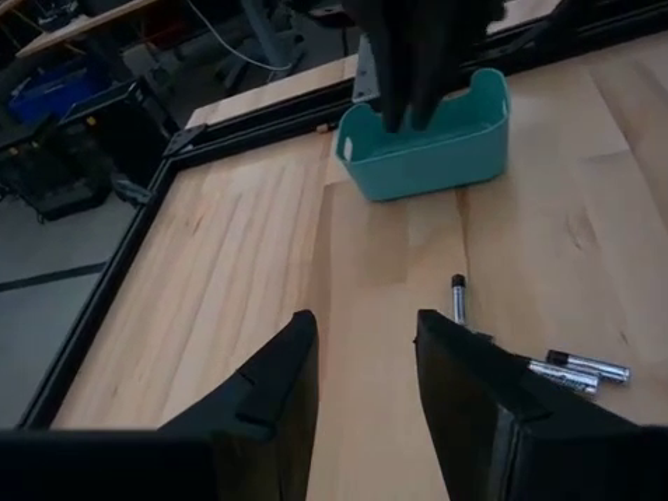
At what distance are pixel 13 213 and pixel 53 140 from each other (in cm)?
103.9

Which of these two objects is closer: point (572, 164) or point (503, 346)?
point (503, 346)

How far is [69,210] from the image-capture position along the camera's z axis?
2.69 m

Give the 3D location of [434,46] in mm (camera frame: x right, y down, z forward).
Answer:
(53, -108, 243)

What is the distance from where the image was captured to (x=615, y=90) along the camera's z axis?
43.0cm

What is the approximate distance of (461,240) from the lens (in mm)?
378

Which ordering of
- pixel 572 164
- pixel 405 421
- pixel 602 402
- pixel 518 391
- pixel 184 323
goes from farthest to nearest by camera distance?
pixel 184 323
pixel 572 164
pixel 405 421
pixel 602 402
pixel 518 391

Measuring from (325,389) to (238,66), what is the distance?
3.10 m

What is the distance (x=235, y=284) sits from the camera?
1.461 feet

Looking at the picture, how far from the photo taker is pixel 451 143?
0.38 meters

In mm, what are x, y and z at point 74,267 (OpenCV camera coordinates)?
(-1328, 90, 2261)

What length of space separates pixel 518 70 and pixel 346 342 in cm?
36.3

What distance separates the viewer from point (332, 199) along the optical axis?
1.568 feet

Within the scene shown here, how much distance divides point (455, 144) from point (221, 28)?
9.369 feet

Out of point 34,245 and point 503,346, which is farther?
point 34,245

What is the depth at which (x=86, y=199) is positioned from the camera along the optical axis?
261.4 cm

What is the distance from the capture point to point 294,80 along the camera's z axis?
2.292 feet
